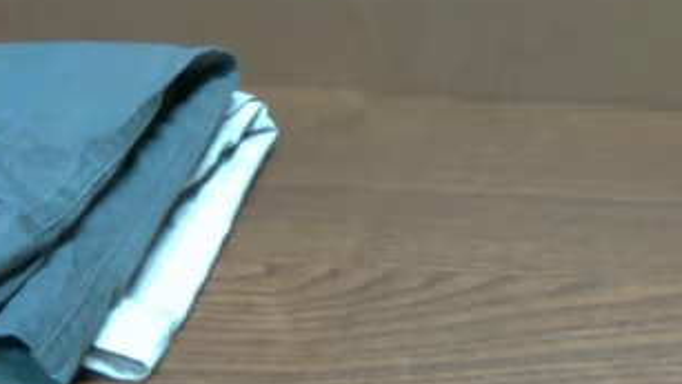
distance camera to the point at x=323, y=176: 49.4 cm.
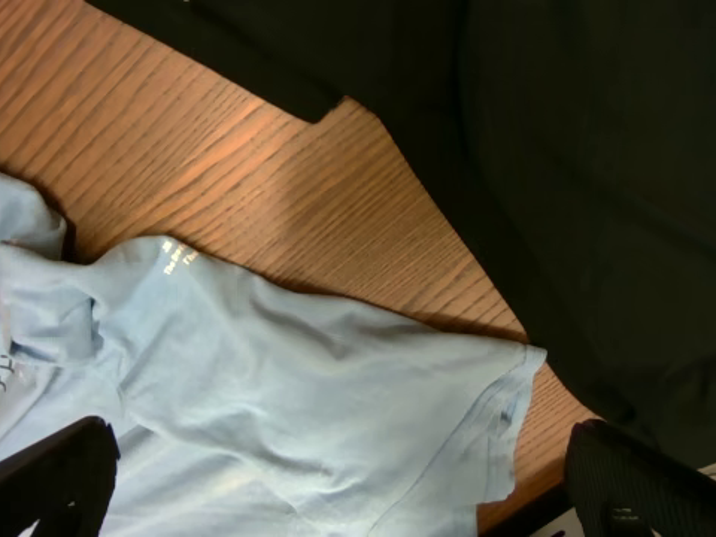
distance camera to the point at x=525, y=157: 31.0 cm.
